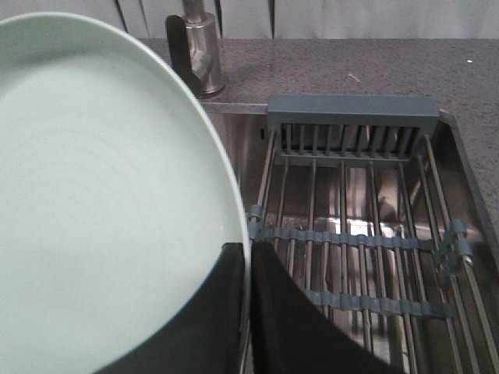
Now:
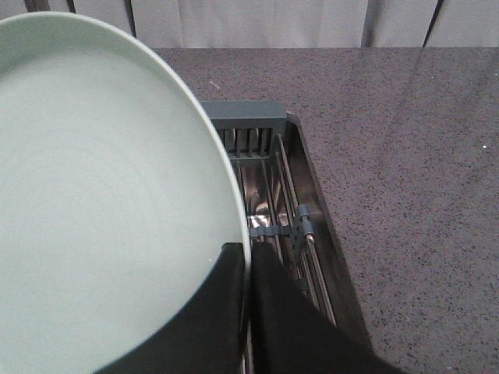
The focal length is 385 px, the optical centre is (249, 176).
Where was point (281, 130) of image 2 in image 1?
[429, 130]
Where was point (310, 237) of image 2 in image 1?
[468, 258]
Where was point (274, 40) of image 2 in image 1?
[424, 30]
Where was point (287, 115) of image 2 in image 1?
[440, 114]
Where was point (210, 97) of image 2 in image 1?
[348, 90]
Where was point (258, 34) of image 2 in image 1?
[407, 23]
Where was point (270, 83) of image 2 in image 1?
[418, 77]
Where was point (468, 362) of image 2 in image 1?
out of view
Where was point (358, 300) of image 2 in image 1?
out of view
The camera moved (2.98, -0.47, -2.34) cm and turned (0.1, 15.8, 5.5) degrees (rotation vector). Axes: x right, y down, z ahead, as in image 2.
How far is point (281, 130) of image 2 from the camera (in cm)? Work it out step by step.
Match in image 1: (429, 130)
Lens distortion: small
Corrected for the turn = (429, 130) rotated by (-0.1, -15.8, -5.5) degrees = (307, 124)
Disparity in x = 307 - 281 = 26 px
Pixels from centre = 307 - 249 = 58 px
Depth = (focal length × move right - pixels from centre × move ahead) / disparity = (385 × 2.98 - 58 × (-2.34)) / 26 = (1147.3 - (-135.72)) / 26 = 1283.02 / 26 = 49.3 cm
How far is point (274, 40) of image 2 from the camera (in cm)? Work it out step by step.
Match in image 1: (424, 30)
Lens distortion: small
Corrected for the turn = (424, 30) rotated by (-0.1, -15.8, -5.5) degrees = (294, 32)
Disparity in x = 294 - 274 = 20 px
Pixels from centre = 294 - 249 = 45 px
Depth = (focal length × move right - pixels from centre × move ahead) / disparity = (385 × 2.98 - 45 × (-2.34)) / 20 = (1147.3 - (-105.3)) / 20 = 1252.6 / 20 = 62.6 cm
